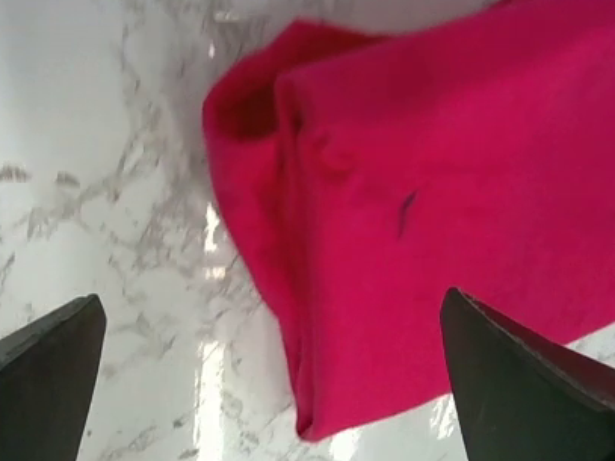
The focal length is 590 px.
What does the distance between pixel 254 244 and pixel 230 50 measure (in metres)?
0.076

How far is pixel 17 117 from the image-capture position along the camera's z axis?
203mm

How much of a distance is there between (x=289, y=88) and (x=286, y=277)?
0.295ft

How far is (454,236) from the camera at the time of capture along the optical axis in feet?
0.870

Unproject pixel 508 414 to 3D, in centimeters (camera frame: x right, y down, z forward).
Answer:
(3.6, 3.3, 10.9)

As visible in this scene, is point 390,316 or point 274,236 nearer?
point 274,236

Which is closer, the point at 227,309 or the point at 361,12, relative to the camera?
the point at 361,12

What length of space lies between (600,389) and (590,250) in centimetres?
25.2

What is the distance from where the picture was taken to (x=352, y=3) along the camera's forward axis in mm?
233

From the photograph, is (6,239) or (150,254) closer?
(6,239)

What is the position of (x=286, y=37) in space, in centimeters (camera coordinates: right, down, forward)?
(-0.8, -7.3, 22.4)

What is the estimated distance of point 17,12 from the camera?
0.188 meters

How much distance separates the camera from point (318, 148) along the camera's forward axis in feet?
0.640

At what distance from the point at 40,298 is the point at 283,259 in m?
0.103

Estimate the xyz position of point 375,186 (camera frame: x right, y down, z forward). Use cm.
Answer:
(2.5, -1.6, 22.5)

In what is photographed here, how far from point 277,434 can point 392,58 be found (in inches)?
8.97

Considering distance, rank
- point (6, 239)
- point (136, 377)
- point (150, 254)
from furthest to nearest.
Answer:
point (136, 377) → point (150, 254) → point (6, 239)

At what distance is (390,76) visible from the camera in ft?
0.657

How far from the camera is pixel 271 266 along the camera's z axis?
247mm

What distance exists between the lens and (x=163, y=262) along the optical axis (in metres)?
0.255

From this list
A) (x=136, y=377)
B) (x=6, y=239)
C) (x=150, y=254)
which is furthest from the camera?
(x=136, y=377)

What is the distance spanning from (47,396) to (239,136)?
0.383 ft

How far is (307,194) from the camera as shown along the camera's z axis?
0.209 meters
